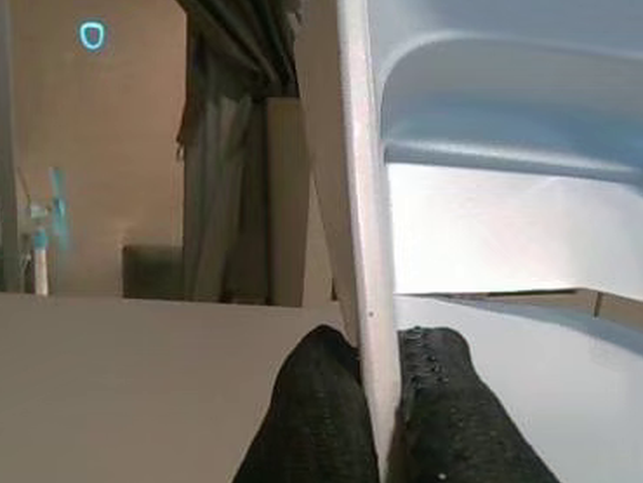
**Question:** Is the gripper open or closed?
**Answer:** Nearly closed, with a narrow gap

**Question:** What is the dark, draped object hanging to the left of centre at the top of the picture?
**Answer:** A curtain

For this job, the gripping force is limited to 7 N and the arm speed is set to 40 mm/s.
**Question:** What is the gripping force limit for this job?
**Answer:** 7 N

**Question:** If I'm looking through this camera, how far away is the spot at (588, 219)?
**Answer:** About 14cm

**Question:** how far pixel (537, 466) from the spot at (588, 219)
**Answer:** About 9cm

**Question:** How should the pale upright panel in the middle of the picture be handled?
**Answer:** Move it slowly and avoid bending it

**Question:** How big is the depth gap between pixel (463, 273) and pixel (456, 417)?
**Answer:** About 6cm

